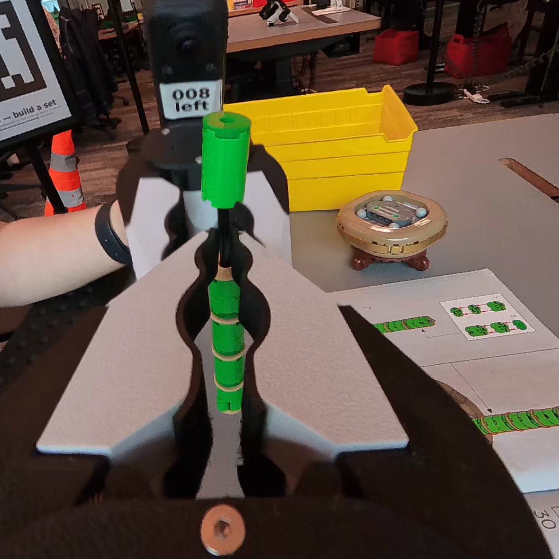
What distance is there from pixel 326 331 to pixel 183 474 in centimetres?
21.5

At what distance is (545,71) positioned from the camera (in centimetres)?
282.6

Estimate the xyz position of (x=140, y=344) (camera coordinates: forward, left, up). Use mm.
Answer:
(82, 32, -14)

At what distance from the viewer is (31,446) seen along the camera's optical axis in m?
0.060

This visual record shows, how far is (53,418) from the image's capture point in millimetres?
65

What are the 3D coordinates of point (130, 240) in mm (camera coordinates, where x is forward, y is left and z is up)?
(185, 77, 20)

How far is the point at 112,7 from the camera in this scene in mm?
2189

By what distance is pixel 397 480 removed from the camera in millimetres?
64

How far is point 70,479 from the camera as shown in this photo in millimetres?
57

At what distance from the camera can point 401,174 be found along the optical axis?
1.567ft

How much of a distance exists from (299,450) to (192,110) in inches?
9.23

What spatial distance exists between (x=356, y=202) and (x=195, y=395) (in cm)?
37.5

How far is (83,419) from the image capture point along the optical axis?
6.5 centimetres

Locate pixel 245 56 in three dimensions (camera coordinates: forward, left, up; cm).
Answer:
(152.0, 15.6, 91.5)

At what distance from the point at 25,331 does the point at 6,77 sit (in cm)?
59.8

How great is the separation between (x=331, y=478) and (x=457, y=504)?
18 millimetres

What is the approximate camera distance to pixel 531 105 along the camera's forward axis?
2813 millimetres
